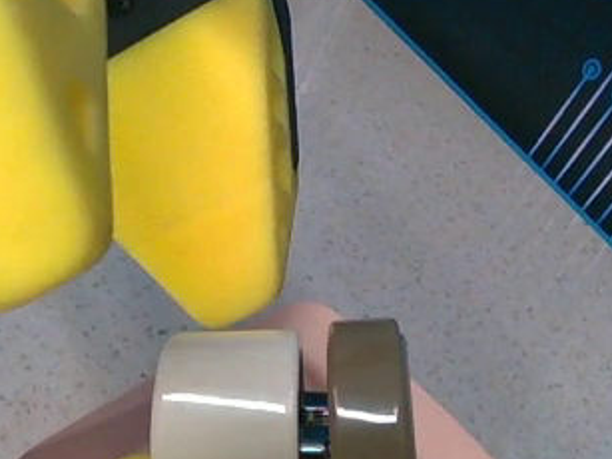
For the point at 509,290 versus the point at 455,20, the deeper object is the point at 455,20.
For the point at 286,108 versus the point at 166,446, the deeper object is the point at 286,108.
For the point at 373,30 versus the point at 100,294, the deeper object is the point at 373,30.
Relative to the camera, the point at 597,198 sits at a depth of 687 millimetres.
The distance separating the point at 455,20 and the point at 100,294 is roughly 544 millimetres.
